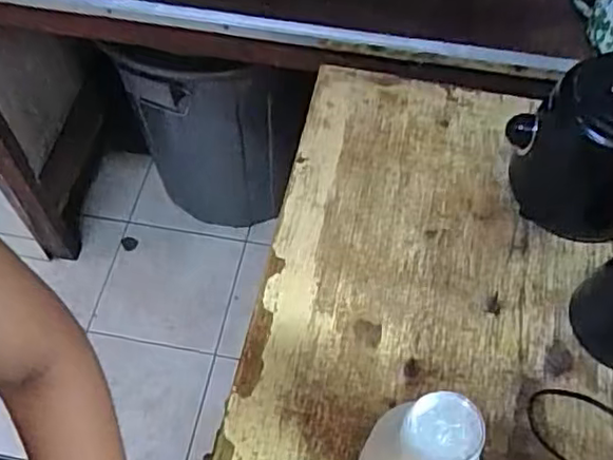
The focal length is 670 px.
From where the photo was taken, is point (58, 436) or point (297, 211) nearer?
point (58, 436)

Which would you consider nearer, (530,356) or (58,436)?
(58,436)

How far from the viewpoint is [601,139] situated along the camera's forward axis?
2.085 feet

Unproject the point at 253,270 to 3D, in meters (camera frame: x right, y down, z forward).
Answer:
(-0.122, 0.095, 1.533)

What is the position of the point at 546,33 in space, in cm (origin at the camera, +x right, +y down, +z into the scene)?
(29.5, -24.2, 84.2)

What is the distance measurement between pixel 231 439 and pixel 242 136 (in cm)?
76.7

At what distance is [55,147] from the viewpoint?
1.40 meters

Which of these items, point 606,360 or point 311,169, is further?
point 311,169

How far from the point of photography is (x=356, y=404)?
2.086 ft

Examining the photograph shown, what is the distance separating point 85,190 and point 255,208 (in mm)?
423

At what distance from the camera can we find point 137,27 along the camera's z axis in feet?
2.95

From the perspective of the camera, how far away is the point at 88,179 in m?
1.61

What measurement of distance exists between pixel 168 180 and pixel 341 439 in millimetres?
1098

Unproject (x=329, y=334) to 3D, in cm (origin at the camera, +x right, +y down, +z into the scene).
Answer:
(2.4, 10.8, 67.7)

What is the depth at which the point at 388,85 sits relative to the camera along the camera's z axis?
2.785 feet

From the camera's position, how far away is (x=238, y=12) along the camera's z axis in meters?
0.86

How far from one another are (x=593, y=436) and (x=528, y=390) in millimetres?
71

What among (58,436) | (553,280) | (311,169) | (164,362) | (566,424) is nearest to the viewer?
(58,436)

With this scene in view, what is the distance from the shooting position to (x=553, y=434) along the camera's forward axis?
24.64 inches

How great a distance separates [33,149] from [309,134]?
78.5cm

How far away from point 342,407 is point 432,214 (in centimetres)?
24.8

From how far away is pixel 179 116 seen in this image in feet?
3.98

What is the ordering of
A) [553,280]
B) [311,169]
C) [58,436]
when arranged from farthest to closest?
[311,169] > [553,280] > [58,436]
